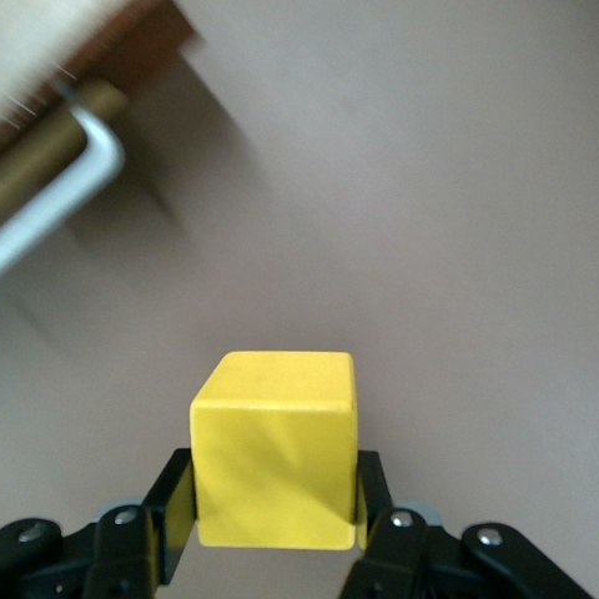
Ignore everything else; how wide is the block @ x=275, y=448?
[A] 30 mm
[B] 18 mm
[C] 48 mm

C

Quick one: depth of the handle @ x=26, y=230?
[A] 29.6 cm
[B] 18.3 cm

A

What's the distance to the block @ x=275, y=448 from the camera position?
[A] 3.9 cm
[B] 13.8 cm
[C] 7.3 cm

B

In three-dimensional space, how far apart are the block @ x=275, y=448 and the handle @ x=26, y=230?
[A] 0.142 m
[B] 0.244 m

B

